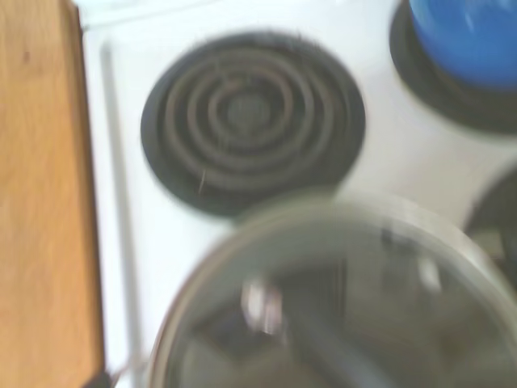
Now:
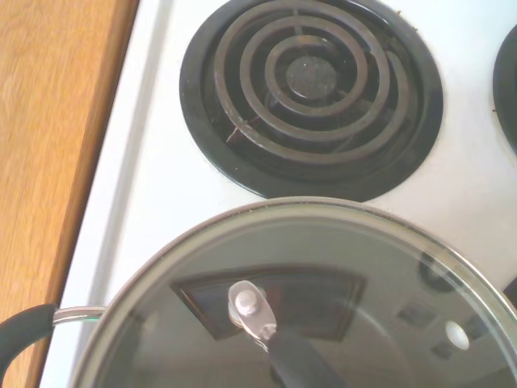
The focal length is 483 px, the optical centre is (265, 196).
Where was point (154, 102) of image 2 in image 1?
[130, 183]
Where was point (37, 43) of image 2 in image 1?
[16, 168]
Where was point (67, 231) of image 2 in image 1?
[93, 316]
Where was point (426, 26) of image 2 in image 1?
[332, 45]
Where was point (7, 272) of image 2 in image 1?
[54, 367]
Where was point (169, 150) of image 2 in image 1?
[156, 219]
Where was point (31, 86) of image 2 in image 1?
[23, 206]
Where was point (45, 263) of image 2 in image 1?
[83, 349]
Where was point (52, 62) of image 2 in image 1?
[34, 180]
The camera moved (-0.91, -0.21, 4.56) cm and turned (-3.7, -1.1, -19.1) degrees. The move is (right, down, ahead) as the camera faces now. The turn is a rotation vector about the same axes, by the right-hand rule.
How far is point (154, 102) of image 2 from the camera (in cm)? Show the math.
In image 1: (130, 183)
Lens distortion: small
Corrected for the turn = (130, 183) rotated by (3.7, 1.1, 19.1) degrees = (156, 110)
Parallax in y = 110 - 102 = 8 px, too small to triangulate
Estimated depth ~ 31.9 cm
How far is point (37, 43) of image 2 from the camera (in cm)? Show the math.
In image 1: (16, 168)
Lens distortion: small
Corrected for the turn = (16, 168) rotated by (3.7, 1.1, 19.1) degrees = (53, 59)
Parallax in x = 53 - 37 = 16 px
Pixels from centre = 53 - 265 = -212 px
Depth = (focal length * move right - pixels from centre * move ahead) / parallax = (483 * (-0.91) - (-212) * 4.56) / 16 = (-439.53 - (-966.72)) / 16 = 527.19 / 16 = 32.9 cm
